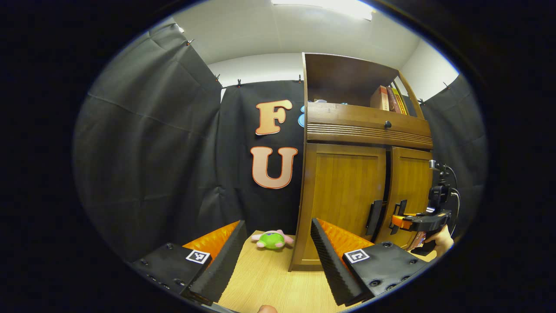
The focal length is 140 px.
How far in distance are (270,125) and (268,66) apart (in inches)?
40.29

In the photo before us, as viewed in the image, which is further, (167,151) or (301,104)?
(301,104)

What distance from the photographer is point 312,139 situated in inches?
16.89

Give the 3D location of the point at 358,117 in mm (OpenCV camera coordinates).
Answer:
(289, -161, 413)

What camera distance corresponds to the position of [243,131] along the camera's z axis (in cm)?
110.3

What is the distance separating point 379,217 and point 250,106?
1.22m

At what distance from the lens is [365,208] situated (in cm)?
37.7

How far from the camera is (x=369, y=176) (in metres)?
0.39

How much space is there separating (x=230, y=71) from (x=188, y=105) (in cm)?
117.6

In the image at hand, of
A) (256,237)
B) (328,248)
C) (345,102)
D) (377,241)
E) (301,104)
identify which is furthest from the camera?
(301,104)

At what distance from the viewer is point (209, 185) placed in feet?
2.83

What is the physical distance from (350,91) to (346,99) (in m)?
0.10

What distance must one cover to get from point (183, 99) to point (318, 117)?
2.411ft

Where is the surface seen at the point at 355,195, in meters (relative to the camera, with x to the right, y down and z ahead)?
(0.258, 0.142, 0.392)

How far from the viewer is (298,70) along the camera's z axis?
131.0 centimetres

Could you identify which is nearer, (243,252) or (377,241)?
(377,241)

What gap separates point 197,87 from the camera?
721 millimetres

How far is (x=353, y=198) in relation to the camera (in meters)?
0.39

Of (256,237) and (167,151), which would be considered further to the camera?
(256,237)

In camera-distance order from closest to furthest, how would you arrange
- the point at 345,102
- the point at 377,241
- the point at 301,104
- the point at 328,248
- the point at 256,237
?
the point at 328,248
the point at 377,241
the point at 256,237
the point at 345,102
the point at 301,104

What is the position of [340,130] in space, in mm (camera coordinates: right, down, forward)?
(210, -101, 419)

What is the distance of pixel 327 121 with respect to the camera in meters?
0.43

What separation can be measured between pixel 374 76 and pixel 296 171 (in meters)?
0.96
